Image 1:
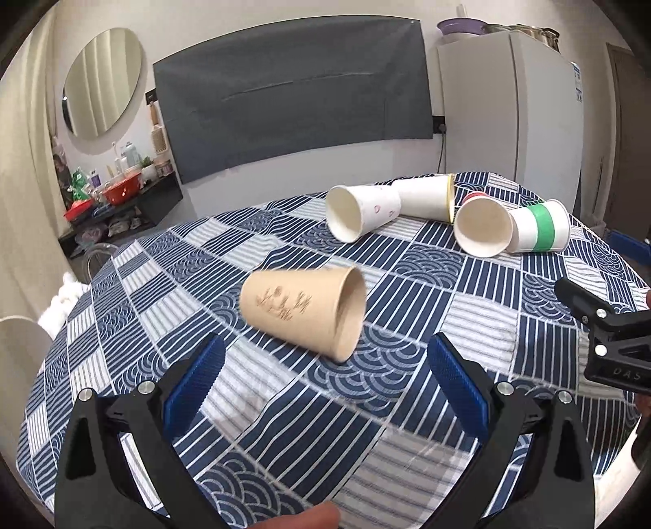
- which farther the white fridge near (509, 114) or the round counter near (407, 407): The white fridge
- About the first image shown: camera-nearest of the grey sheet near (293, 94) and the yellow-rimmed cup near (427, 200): The yellow-rimmed cup
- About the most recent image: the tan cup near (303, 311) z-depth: 15.8 centimetres
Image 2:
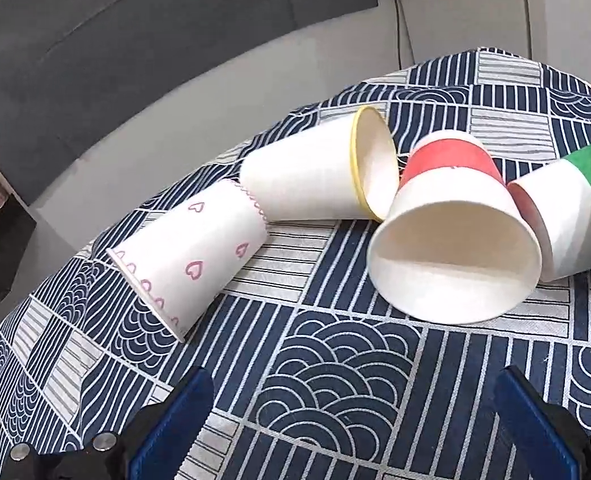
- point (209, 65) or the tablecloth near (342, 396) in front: The tablecloth near (342, 396)
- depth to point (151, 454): 6.9 centimetres
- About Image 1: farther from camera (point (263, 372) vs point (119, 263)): Point (119, 263)
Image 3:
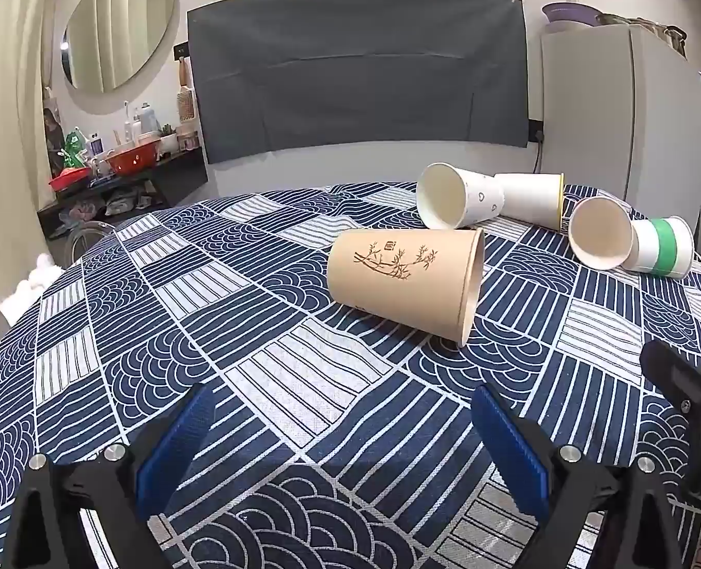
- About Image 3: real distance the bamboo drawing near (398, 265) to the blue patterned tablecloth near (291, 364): 8.3 centimetres
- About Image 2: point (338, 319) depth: 18.0 centimetres
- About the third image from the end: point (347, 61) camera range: 73.9 centimetres
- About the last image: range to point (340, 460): 12.5 centimetres
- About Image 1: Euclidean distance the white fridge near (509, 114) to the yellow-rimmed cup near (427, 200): 64.9 centimetres
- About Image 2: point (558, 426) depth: 5.8 centimetres
